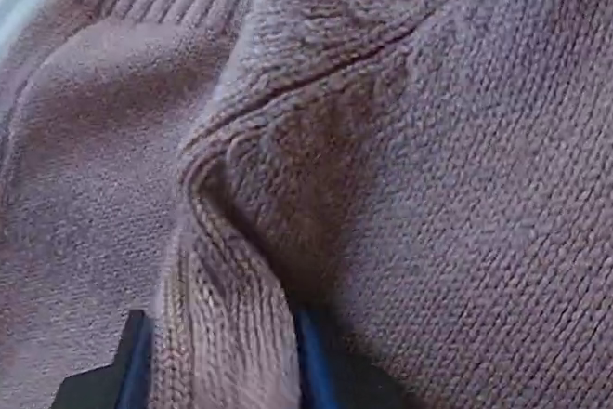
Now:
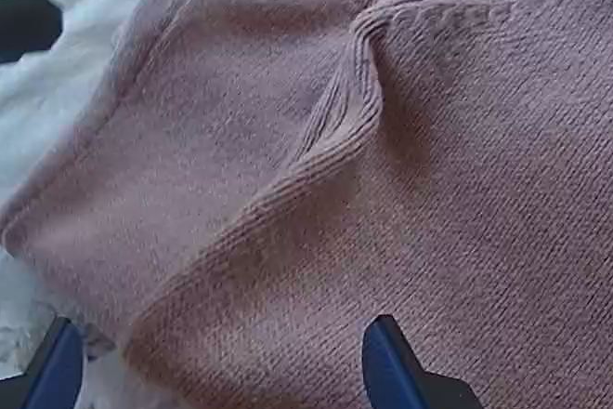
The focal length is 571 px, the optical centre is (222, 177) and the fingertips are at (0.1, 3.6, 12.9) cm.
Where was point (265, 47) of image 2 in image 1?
[126, 140]
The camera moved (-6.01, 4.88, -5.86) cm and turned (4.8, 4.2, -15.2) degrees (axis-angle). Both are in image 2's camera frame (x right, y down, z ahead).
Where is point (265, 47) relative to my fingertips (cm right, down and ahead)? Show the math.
Match in image 1: (126, 140)
Lens distortion: small
With the camera's turn undone = (126, 140) rotated by (-4.8, -4.2, 15.2) degrees = (90, 157)
Disparity in x = 90 - 265 = -175 px
Pixels from centre = 90 - 222 = -132 px
Depth = (focal length * move right - pixels from centre * move ahead) / disparity = (571 * (-6.01) - (-132) * (-5.86)) / (-175) = (-3431.71 - 773.52) / (-175) = -4205.23 / (-175) = 24.0 cm
Right of the camera = (x - centre x) * depth / focal length = (265 - 222) * 24.0 / 571 = 1.8 cm
Down from the camera = (y - centre y) * depth / focal length = (47 - 177) * 24.0 / 571 = -5.5 cm
From the fingertips = (right, down, depth) - fingertips = (1.8, -5.5, 24.0) - (0.1, 3.6, 12.9) = (1.7, -9.1, 11.1) cm
Between the fingers? no
